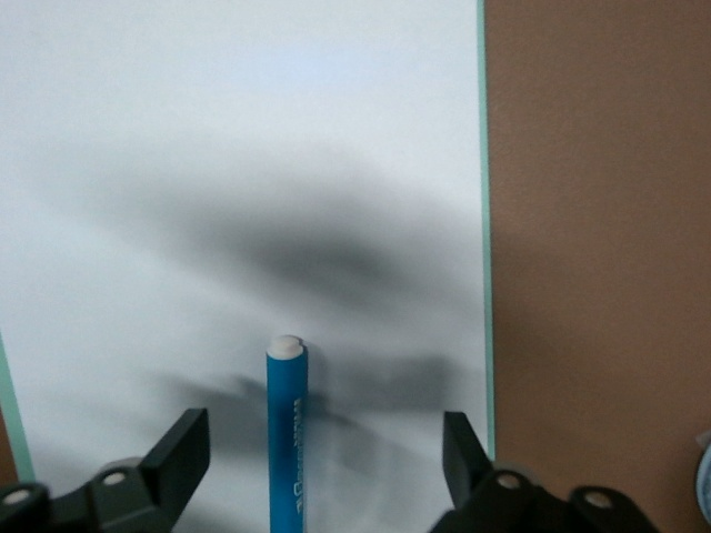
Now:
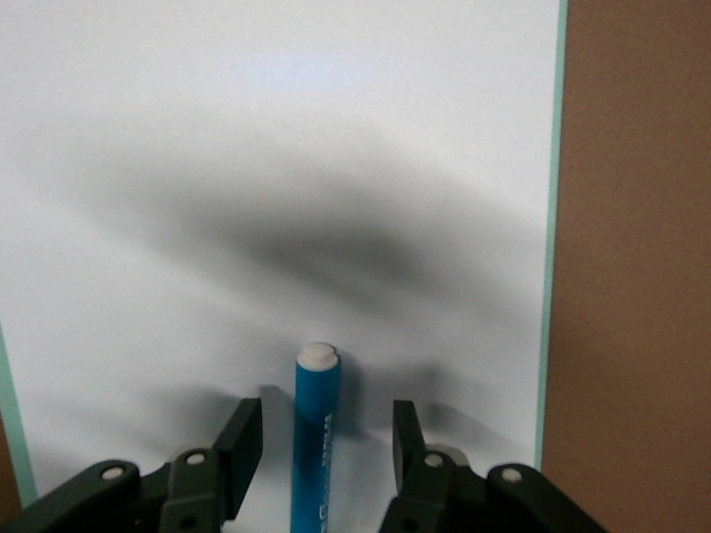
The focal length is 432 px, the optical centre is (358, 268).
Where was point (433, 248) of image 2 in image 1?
[384, 246]
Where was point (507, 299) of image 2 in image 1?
[452, 289]
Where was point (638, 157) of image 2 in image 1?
[557, 159]
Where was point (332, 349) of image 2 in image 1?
[298, 340]
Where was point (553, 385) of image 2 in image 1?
[500, 365]
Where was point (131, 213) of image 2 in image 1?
[115, 228]
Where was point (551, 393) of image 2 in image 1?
[499, 372]
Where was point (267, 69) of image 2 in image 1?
[229, 97]
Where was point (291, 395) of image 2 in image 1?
[264, 383]
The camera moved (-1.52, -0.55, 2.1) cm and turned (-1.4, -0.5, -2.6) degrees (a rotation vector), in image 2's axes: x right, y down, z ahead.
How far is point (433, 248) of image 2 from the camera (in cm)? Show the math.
In image 1: (384, 246)
Lens distortion: small
Without the rotation = (384, 246) rotated by (1.4, 0.5, 2.6) degrees = (389, 237)
Parallax in x = 389 − 433 = -44 px
Pixels from centre = 389 − 358 = 31 px
Depth = (focal length × move right − pixels from centre × move ahead) / parallax = (432 × (-1.52) − 31 × 2.1) / (-44) = (-656.64 − 65.1) / (-44) = -721.74 / (-44) = 16.4 cm
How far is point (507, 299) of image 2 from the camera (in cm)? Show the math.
In image 1: (452, 289)
Lens distortion: small
Without the rotation = (452, 289) rotated by (1.4, 0.5, 2.6) degrees = (455, 283)
Parallax in x = 455 − 507 = -52 px
Pixels from centre = 455 − 358 = 97 px
Depth = (focal length × move right − pixels from centre × move ahead) / parallax = (432 × (-1.52) − 97 × 2.1) / (-52) = (-656.64 − 203.7) / (-52) = -860.34 / (-52) = 16.5 cm
